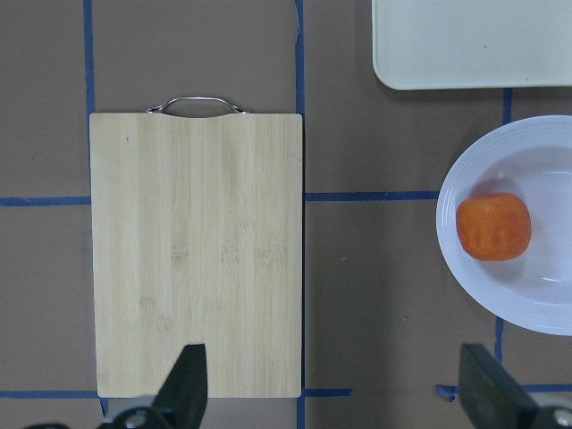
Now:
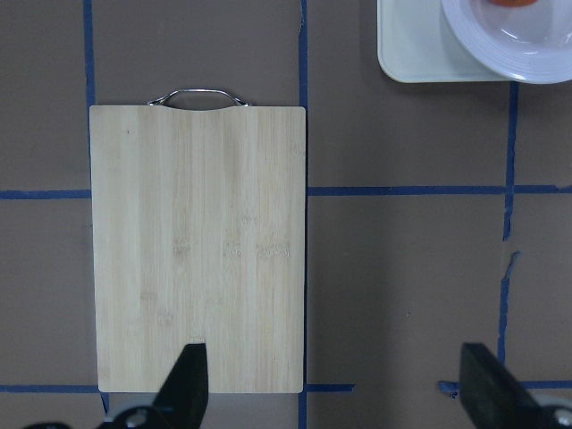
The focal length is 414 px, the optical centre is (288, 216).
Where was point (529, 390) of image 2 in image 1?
[527, 391]
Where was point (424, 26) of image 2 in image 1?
[419, 34]
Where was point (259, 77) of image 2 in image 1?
[257, 85]
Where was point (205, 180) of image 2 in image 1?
[203, 186]
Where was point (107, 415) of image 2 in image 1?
[106, 416]
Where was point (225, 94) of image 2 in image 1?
[223, 101]
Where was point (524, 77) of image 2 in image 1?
[517, 84]
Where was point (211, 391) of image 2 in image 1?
[210, 395]
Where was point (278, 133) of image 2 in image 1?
[275, 140]
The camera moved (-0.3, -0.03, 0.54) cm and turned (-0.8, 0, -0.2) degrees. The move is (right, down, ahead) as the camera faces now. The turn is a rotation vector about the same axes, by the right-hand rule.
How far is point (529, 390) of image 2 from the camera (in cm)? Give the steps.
Same point in image 1: (527, 391)
Lens distortion: small
Without the rotation = (527, 391) rotated by (0.8, 0, 0.2) degrees = (525, 385)
Shift in y = 385 - 390 = -5 px, too small to triangulate
Depth: about 50.3 cm
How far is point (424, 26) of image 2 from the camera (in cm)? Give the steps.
Same point in image 1: (419, 34)
Lens distortion: small
Without the rotation = (419, 34) rotated by (0.8, 0, 0.2) degrees = (420, 28)
Shift in x = 420 - 424 = -4 px, too small to triangulate
Depth: about 46.4 cm
